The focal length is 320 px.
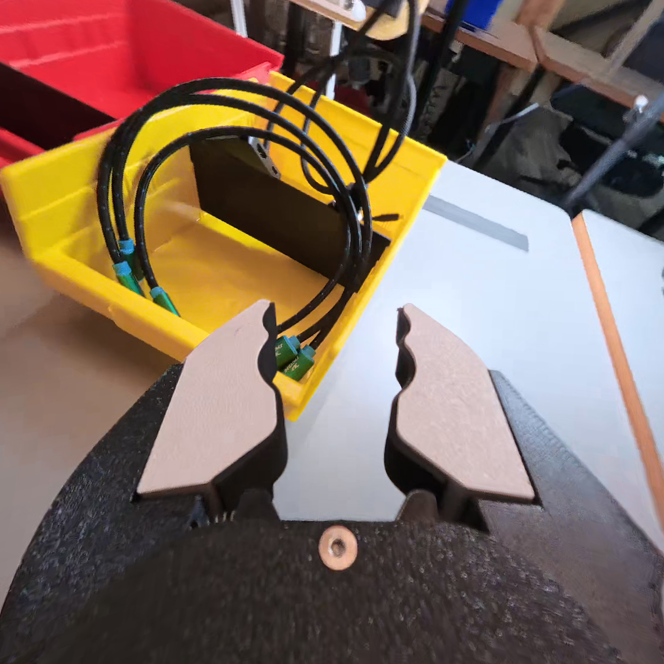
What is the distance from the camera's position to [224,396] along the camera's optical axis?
82 millimetres

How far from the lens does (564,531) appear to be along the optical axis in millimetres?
56

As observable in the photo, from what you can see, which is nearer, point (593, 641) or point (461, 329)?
point (593, 641)

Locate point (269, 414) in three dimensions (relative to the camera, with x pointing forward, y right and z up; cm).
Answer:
(7.7, -1.5, -2.0)

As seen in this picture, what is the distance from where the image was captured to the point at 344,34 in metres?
1.710

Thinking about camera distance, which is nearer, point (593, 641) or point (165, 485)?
point (593, 641)

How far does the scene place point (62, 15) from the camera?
332mm

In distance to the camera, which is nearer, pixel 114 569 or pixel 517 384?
pixel 114 569

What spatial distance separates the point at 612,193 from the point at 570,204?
2854mm

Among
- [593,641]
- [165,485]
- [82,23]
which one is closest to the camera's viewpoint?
[593,641]

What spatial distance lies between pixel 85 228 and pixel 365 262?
204 mm

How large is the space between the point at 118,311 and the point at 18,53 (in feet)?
1.082

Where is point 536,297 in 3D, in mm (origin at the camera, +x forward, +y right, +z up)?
(397, 261, 45)

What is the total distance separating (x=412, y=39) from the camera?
0.195 metres

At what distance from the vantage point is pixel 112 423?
21.5 cm

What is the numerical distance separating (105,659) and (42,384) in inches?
9.54

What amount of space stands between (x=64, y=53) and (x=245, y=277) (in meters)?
0.327

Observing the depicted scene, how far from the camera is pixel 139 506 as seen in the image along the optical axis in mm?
60

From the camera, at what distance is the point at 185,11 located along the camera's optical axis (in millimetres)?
367

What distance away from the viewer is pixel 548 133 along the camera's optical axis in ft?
10.065

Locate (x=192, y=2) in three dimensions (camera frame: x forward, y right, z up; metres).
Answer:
(2.645, -1.166, 2.778)

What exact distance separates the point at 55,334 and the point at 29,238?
0.071 m

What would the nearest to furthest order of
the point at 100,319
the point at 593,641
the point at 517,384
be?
the point at 593,641
the point at 100,319
the point at 517,384
